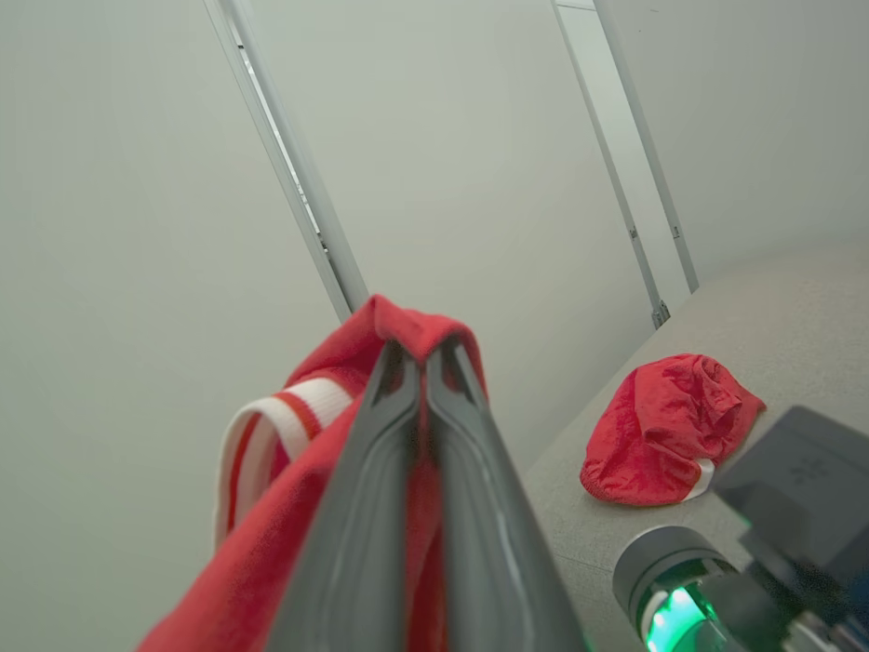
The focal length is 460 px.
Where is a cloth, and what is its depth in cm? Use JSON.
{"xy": [680, 416], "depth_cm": 46.2}
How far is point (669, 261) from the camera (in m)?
1.431
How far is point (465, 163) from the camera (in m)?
1.028
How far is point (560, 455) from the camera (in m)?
0.650
